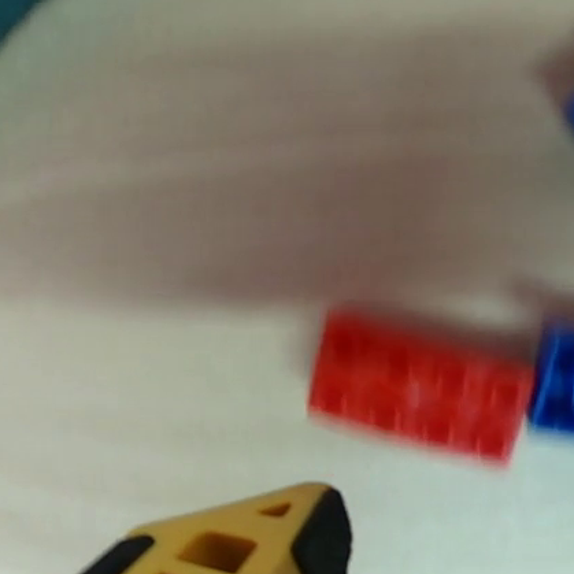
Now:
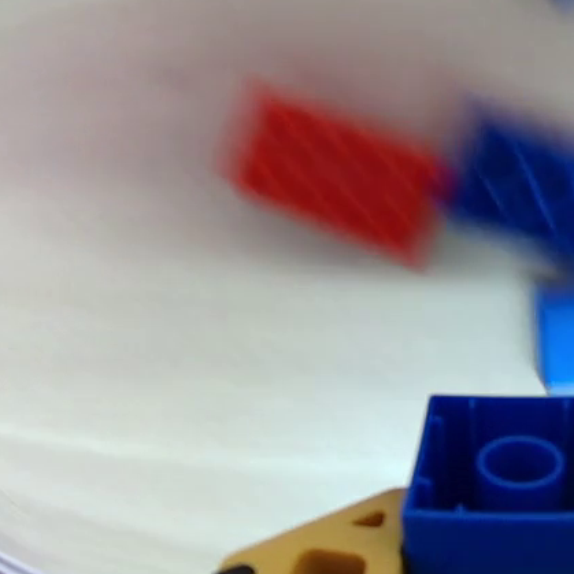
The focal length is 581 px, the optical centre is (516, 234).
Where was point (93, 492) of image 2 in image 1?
out of view
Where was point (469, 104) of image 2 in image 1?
[535, 305]
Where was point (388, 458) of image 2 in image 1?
out of view
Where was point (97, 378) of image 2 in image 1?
hidden
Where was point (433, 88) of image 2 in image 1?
[498, 291]
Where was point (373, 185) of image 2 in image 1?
[456, 407]
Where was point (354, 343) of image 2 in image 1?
[441, 530]
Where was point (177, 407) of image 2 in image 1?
out of view
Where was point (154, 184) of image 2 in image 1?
[215, 392]
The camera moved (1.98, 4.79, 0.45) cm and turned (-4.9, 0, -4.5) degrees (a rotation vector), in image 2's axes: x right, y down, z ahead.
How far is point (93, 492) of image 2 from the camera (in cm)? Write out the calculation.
Same point in image 1: out of view, so can't triangulate
Estimated depth ≈ 17.1 cm
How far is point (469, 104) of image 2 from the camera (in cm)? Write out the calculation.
Same point in image 1: (535, 305)
Lens distortion: small
Without the rotation = (535, 305) rotated by (4.9, 0, 4.5) degrees = (531, 256)
Disparity in y = 256 - 104 = 152 px
Pixels from centre = 256 - 234 = 22 px
Depth = (focal length · move down - pixels from centre · move ahead) / disparity = (581 · 4.79 - 22 · 0.45) / 152 = (2782.99 - 9.9) / 152 = 2773.09 / 152 = 18.2 cm
